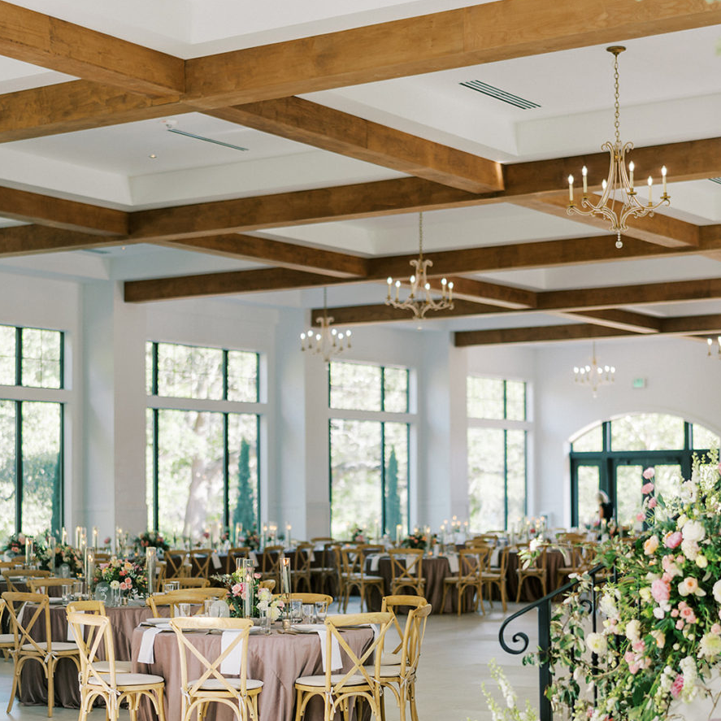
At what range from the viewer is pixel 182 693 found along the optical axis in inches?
282

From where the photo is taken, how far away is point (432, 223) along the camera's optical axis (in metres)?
13.0

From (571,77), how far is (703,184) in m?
3.80

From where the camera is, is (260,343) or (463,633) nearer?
(463,633)

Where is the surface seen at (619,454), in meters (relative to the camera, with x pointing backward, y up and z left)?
(-23.78, -1.89, -5.19)

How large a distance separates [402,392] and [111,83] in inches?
595

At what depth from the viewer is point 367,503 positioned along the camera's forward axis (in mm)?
20335

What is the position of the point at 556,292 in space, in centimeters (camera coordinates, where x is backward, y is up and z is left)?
(-1626, 93, -268)

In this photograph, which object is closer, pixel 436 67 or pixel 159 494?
pixel 436 67

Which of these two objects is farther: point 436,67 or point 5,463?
point 5,463

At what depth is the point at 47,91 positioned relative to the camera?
7.38 m

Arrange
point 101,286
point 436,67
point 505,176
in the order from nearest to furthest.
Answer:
point 436,67, point 505,176, point 101,286

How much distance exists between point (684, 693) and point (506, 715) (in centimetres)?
99

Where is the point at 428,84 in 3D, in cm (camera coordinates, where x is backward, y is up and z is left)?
(-802, 185, -46)

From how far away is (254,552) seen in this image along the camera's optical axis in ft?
49.9

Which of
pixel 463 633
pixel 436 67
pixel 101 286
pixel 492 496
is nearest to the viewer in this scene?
pixel 436 67

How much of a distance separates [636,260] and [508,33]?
8559 mm

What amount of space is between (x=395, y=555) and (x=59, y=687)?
6237mm

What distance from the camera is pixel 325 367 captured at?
18511 mm

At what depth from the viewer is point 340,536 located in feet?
64.2

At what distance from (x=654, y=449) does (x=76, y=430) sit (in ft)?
40.5

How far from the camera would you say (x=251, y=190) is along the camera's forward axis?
10202mm

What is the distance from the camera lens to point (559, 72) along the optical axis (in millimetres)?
7779
